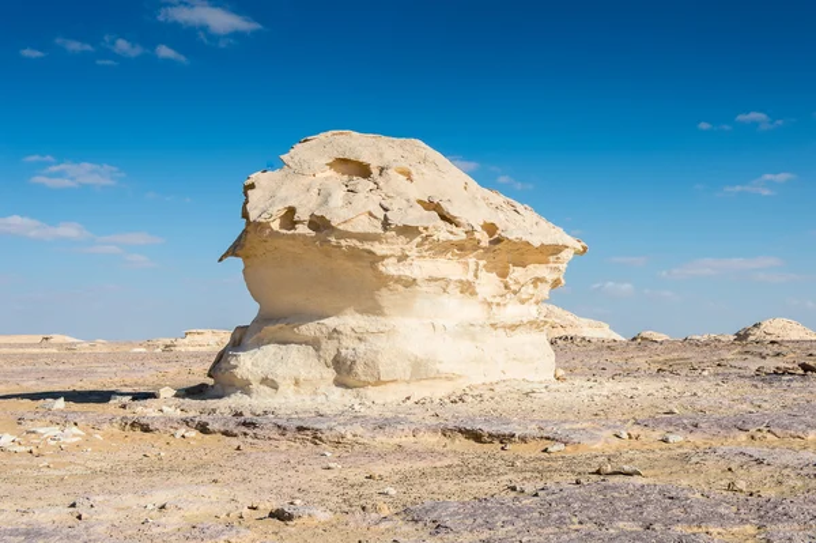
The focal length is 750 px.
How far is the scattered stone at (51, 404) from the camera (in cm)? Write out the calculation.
Edges: (39, 406), (65, 402)
True span: about 38.7 cm
Span in pixels = sqrt((65 - 39)^2 + (406 - 402)^2) = 26 px
Distance = focal length * true span / span in pixels = 750 * 38.7 / 26 = 1116.3 cm
